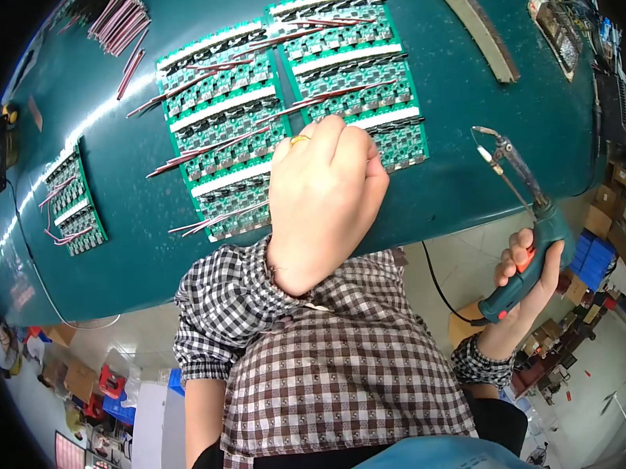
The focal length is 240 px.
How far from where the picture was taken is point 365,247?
25.8 cm

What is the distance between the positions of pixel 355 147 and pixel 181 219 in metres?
0.177

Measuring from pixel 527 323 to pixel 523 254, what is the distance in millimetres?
109

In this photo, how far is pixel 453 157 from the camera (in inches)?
8.43

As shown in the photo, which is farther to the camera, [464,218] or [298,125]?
[464,218]

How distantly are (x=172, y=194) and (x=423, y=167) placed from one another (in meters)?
0.249

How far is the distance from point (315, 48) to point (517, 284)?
300mm

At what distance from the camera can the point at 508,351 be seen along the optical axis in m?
0.231

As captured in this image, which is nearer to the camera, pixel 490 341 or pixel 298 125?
pixel 298 125

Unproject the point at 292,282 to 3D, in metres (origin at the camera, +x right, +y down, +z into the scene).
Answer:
(-0.017, 0.038, 0.188)

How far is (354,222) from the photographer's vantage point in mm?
167

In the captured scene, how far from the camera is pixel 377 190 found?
18.4 cm

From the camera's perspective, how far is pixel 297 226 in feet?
0.551

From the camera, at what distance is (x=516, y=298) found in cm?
18.3

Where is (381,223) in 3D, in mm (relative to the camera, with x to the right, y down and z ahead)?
(71, -11, 244)

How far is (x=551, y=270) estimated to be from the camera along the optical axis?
0.147 m

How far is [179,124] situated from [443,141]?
25.0cm

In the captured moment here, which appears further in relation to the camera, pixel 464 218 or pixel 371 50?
pixel 464 218

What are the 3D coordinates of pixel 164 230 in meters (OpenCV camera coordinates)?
(-0.156, -0.004, 0.217)

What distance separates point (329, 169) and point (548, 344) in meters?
4.221

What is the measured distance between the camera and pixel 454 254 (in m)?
1.209
